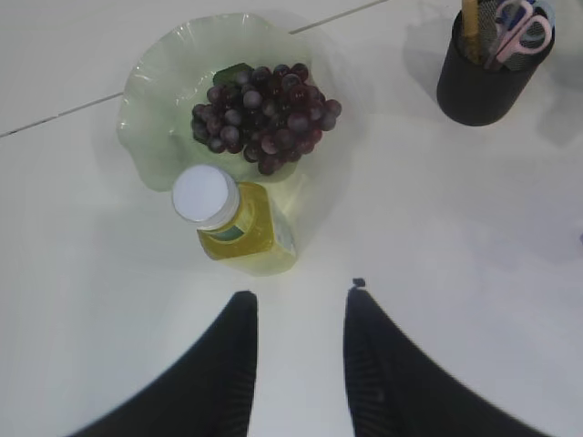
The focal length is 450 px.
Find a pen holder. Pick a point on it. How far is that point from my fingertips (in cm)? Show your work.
Where the fingertips would meet: pixel (302, 336), depth ≈ 12.0 cm
Pen holder: pixel (476, 96), depth ≈ 42.1 cm
Forward = object depth − fingertip depth = 42.1 − 12.0 = 30.1 cm
Right of the fingertips ≈ 16.9 cm
Down from the fingertips ≈ -13.6 cm
Distance = √(forward² + right² + down²) = √(30.1² + 16.9² + (-13.6)²) = 37.1 cm
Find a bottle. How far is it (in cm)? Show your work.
Location: (243, 231)
Edge pixels: (202, 244), (268, 197)
Apparent size = √((268 − 202)² + (244 − 197)²) = 81 px
Actual size ≈ 6.3 cm
Depth = focal length × actual size / apparent size = 450 × 6.3 / 81 = 35.0 cm
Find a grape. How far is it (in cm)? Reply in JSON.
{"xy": [298, 123], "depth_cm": 40.1}
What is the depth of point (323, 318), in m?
0.446
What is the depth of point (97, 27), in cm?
60.1
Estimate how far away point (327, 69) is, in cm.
52.5
